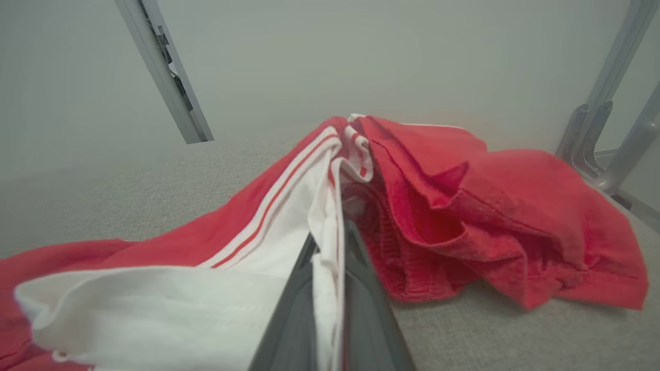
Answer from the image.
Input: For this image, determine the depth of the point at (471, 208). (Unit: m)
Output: 0.107 metres
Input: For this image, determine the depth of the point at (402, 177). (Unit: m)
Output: 0.125 metres
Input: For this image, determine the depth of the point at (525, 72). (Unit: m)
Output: 0.580 metres
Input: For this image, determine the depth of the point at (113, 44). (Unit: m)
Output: 0.505 metres
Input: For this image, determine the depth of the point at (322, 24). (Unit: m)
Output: 0.513 metres
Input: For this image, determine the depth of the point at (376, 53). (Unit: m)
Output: 0.550 metres
